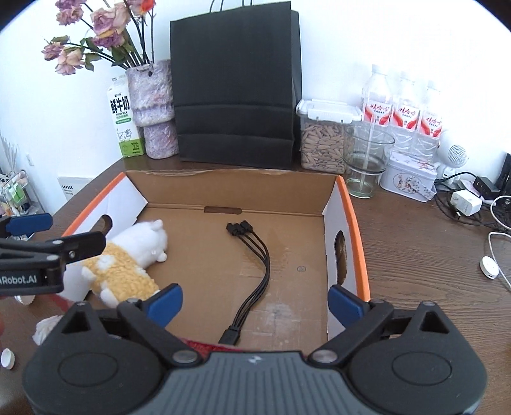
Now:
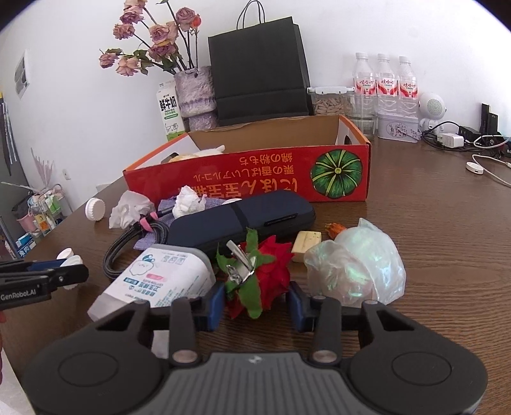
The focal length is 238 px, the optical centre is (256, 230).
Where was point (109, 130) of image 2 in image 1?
[66, 121]
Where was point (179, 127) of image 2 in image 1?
[132, 134]
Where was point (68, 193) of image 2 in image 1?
[33, 179]
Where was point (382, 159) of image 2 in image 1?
[382, 252]
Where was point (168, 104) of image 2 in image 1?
[120, 105]
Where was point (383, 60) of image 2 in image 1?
[406, 80]
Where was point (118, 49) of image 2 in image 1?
[65, 37]
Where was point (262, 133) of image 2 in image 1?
[223, 187]
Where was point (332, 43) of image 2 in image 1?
[342, 43]
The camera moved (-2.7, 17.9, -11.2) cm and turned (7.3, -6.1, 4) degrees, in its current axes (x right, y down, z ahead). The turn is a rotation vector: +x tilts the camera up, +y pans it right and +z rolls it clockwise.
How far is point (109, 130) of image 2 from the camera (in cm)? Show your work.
Match in image 1: (66, 121)
Lens distortion: too large to triangulate
Estimated depth ≈ 91.2 cm
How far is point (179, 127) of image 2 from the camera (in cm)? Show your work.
Match in image 1: (132, 134)
Lens distortion: too large to triangulate
Estimated depth ≈ 69.7 cm
